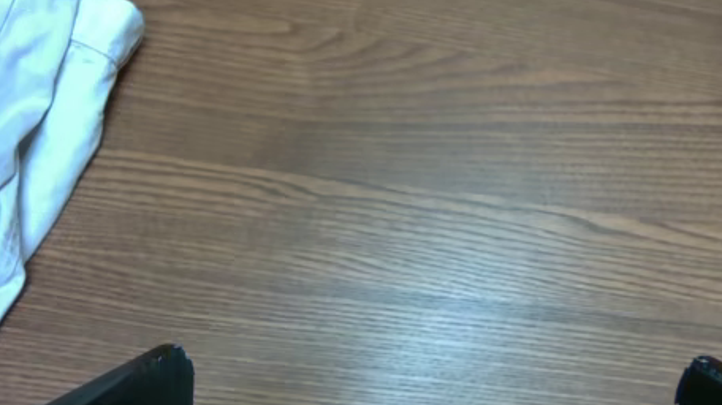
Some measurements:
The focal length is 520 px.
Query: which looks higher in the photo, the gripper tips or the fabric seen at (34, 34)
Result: The fabric seen at (34, 34).
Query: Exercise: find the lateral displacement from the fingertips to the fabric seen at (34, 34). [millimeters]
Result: Left 232 millimeters.
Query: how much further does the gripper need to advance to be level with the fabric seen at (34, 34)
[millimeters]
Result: ~230 millimeters.
